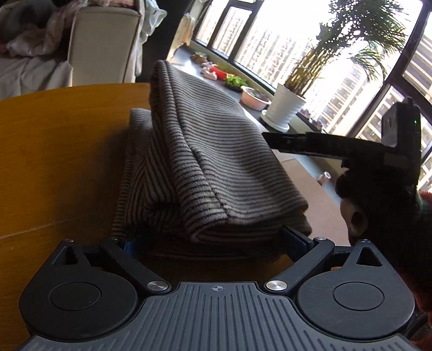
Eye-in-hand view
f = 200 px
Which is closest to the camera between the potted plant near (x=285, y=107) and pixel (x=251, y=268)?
pixel (x=251, y=268)
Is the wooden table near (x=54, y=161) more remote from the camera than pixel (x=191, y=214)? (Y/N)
Y
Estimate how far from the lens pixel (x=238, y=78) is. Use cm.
227.1 centimeters
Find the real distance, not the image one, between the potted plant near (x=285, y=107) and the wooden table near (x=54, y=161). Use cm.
180.0 centimeters
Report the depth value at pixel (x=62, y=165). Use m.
0.160 meters
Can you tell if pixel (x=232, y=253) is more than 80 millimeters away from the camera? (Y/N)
Y
